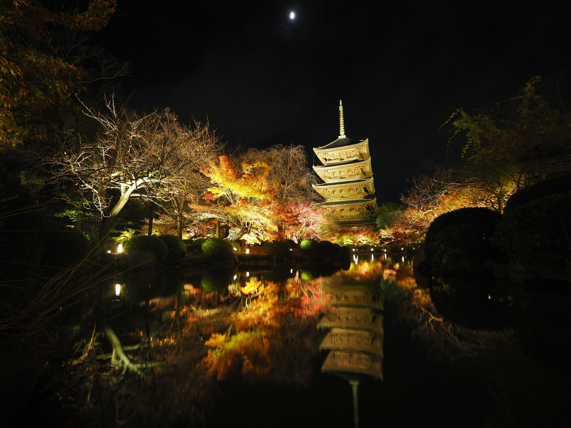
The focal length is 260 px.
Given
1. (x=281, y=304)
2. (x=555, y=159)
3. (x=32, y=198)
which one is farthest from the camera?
(x=555, y=159)

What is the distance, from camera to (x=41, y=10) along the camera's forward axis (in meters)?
5.55

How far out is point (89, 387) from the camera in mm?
1703

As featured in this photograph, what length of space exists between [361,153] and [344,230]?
8.65 metres

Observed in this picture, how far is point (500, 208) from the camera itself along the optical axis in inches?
349

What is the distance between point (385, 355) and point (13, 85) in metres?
9.11

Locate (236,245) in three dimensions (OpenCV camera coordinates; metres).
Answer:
(-2.66, 1.67, 13.92)

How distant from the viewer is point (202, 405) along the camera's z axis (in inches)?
60.2

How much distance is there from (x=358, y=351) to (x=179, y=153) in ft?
36.8

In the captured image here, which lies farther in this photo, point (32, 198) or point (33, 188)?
point (33, 188)

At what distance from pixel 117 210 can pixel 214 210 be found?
518 cm

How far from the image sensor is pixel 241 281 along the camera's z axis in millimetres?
6879

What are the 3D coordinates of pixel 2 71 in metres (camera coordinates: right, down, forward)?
(-6.00, -3.02, 5.44)

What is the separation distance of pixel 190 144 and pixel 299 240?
9718 mm

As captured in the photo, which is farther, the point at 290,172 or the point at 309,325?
the point at 290,172

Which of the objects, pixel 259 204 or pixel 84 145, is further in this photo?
pixel 259 204

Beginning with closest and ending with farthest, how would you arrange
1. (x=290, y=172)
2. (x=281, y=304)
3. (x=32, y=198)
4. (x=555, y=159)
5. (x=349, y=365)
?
1. (x=349, y=365)
2. (x=32, y=198)
3. (x=281, y=304)
4. (x=555, y=159)
5. (x=290, y=172)

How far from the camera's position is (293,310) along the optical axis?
12.3ft

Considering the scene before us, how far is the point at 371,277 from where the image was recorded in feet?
24.7

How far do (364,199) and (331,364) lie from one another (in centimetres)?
2592

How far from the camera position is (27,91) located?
621 centimetres

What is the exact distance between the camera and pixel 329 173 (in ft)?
94.0

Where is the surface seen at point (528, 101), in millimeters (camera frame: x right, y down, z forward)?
(9160, -4274, 9867)
